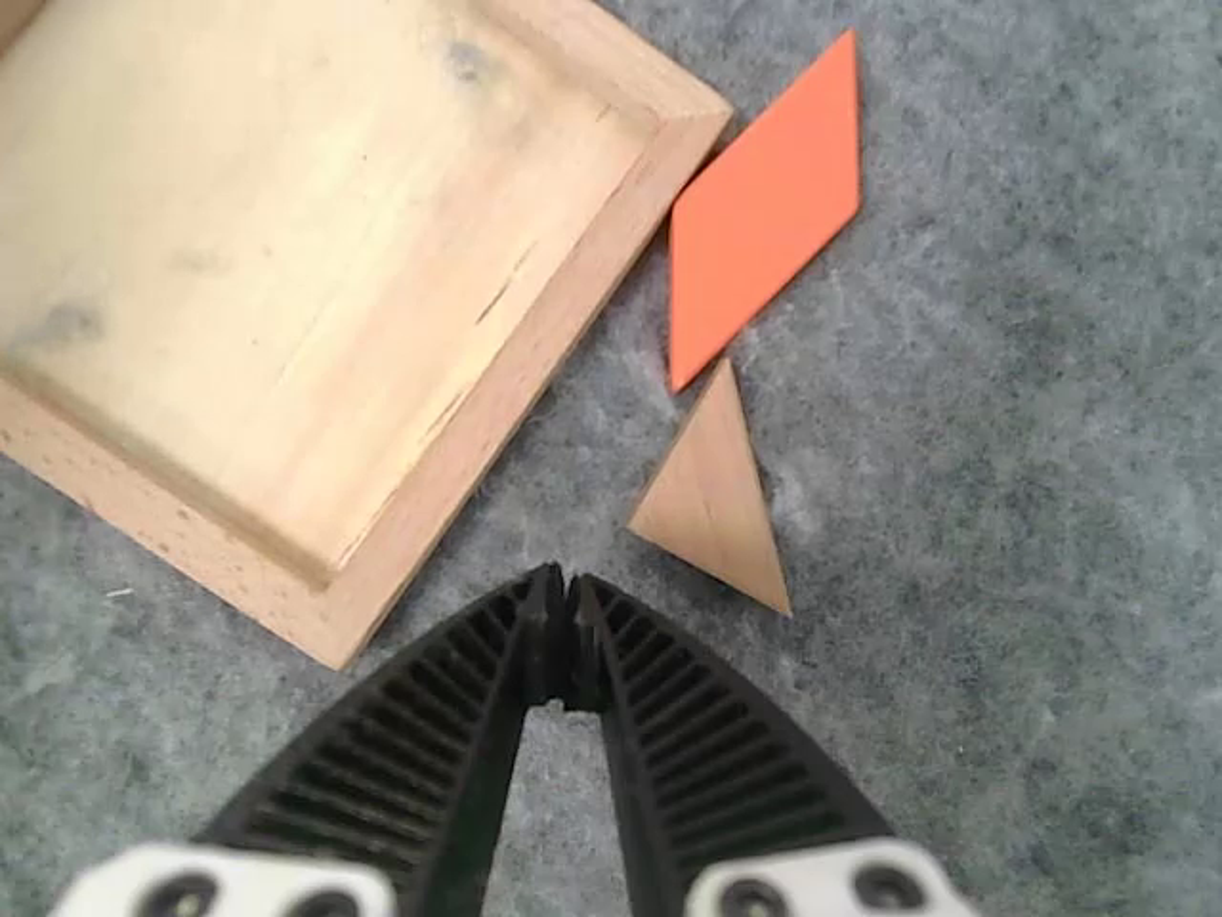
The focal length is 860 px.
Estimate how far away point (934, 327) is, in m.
0.167
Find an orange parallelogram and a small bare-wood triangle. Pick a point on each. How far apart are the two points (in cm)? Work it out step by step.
Orange parallelogram: pixel (764, 201), depth ≈ 15.6 cm
Small bare-wood triangle: pixel (716, 503), depth ≈ 15.2 cm
Gap across the image ≈ 5.5 cm
Depth gap = 15.6 - 15.2 = 0.4 cm
Distance = √(gap across the image² + depth gap²) = √(5.5² + 0.4²) = 5.5 cm
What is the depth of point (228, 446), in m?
0.150
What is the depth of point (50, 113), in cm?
15.2
